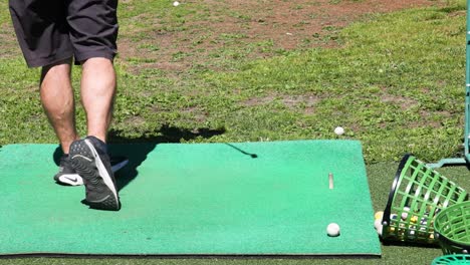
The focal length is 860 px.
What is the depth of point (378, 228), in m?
4.20
